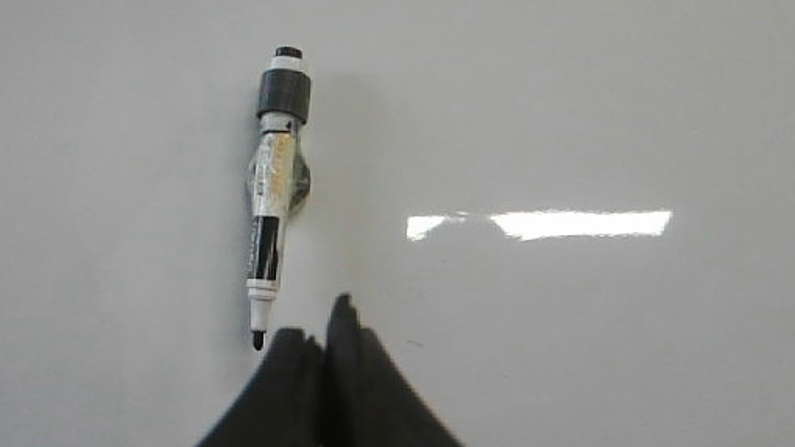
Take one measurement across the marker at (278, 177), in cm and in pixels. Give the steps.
True span ≈ 11.3 cm
Endpoints: (277, 295), (281, 47)
Span in the image = √((281 − 277)² + (295 − 47)²) = 248 px
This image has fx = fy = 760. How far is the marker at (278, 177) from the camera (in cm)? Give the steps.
Distance = focal length × true span / span in the image = 760 × 11.3 / 248 = 34.6 cm
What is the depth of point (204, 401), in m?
0.354
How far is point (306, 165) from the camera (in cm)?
36.0
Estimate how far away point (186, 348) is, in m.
0.357
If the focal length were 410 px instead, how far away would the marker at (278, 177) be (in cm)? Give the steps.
Distance = focal length × true span / span in the image = 410 × 11.3 / 248 = 18.7 cm
